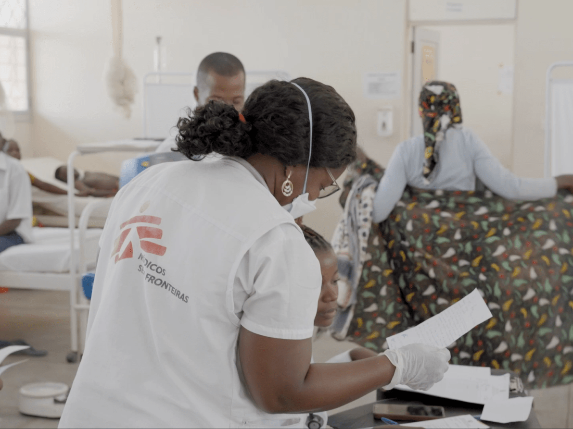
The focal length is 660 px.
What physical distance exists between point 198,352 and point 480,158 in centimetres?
238

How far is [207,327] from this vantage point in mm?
1101

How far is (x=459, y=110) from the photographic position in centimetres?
324

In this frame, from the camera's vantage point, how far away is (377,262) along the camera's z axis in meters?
3.26

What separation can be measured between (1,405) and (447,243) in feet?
7.73

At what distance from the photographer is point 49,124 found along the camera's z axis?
7.09 metres

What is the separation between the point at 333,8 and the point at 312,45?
0.37 meters

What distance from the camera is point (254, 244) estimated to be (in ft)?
3.53

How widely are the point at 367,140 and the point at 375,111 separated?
27cm

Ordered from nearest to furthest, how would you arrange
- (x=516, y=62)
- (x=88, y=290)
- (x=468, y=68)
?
1. (x=88, y=290)
2. (x=516, y=62)
3. (x=468, y=68)

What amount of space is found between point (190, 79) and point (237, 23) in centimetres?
71

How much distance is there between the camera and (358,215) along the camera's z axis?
3.30 metres

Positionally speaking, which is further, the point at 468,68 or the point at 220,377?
the point at 468,68

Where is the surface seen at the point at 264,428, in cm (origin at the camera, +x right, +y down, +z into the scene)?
(-4, 37, 114)

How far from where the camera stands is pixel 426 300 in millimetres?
3134

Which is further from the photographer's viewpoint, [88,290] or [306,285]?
[88,290]

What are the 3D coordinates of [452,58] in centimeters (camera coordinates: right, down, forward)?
(226, -213, 895)

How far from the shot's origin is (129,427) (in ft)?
3.66

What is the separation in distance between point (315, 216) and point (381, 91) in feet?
4.24

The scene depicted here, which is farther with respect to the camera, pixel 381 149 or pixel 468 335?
pixel 381 149

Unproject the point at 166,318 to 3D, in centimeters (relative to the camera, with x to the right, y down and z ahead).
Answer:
(-20, 18, 112)

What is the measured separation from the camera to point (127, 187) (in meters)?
1.32

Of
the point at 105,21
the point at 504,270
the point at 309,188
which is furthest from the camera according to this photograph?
the point at 105,21
